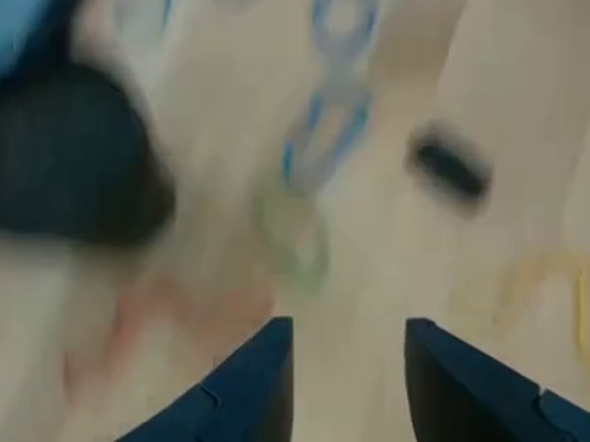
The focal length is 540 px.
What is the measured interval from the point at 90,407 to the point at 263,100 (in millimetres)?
228

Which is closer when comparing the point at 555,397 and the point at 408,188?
the point at 555,397

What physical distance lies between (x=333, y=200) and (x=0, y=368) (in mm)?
243

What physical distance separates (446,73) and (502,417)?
0.316 meters

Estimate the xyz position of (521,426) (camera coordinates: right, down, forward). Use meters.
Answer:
(0.027, 0.024, 0.063)

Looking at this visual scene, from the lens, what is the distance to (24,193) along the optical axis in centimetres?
28.3

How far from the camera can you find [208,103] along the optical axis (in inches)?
14.90

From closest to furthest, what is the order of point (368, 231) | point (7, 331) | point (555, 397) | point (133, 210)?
point (555, 397) < point (133, 210) < point (368, 231) < point (7, 331)

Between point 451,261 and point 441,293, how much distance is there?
19mm

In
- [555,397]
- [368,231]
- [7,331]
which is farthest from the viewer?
[7,331]

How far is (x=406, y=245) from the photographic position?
31.8cm

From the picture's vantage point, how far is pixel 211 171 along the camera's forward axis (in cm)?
36.0

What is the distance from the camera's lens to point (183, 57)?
0.396 metres

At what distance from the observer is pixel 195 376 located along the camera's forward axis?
31.7 centimetres

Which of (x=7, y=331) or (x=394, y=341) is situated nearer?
(x=394, y=341)

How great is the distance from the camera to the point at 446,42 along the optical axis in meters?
0.357

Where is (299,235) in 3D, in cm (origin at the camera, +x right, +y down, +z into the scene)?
(0.3, 0.9, 33.3)

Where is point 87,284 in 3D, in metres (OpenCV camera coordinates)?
(-0.137, 0.042, 0.350)

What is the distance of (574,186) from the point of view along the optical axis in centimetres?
31.0

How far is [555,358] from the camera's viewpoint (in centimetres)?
28.3

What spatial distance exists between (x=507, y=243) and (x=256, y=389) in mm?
267

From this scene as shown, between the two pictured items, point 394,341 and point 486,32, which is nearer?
point 394,341

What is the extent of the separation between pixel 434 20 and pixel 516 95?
7.6cm
